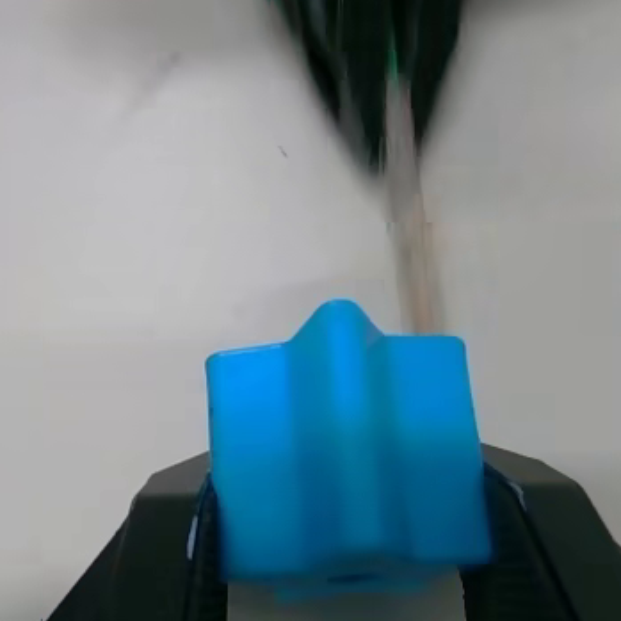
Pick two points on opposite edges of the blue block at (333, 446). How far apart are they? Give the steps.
Physical size ≈ 3.0 cm
Endpoints: (212, 459), (475, 431)
Size in pixels = √((475 - 212)² + (459 - 431)²) = 264 px
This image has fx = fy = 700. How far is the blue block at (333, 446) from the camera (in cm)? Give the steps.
Distance = focal length · physical size / size in pixels = 700 · 3.0 / 264 = 8.0 cm
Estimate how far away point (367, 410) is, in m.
0.08
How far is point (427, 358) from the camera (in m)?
0.08
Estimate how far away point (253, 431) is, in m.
0.08
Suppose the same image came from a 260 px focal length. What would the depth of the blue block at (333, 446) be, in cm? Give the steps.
Distance = focal length · physical size / size in pixels = 260 · 3.0 / 264 = 3.0 cm
